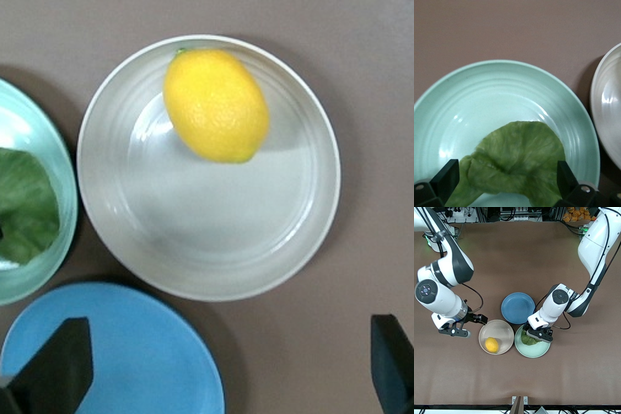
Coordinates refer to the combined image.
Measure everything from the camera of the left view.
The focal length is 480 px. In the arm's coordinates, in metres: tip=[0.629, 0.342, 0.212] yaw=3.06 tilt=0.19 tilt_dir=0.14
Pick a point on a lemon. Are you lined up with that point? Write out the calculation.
Lemon: at (218, 103)
Spot straight below the gripper: (294, 189)
Error right in the picture ≈ -0.044 m
Error up in the picture ≈ 0.067 m
Picture right, in the arm's axes = (cos(yaw), sin(yaw)) = (cos(3.06), sin(3.06)) = (-0.997, 0.082)
Picture up, in the arm's axes = (-sin(yaw), cos(yaw)) = (-0.082, -0.997)
Move = error right × picture right + error up × picture up = -0.044 × (-0.997, 0.082) + 0.067 × (-0.082, -0.997) = (0.038, -0.070) m
Target = tip + move = (0.629, 0.342) + (0.038, -0.070) = (0.667, 0.272) m
Distance to move = √(0.038² + (-0.070)²) = 0.080 m
Lined up (within 0.02 m)? 0.080 ≥ 0.02, so no
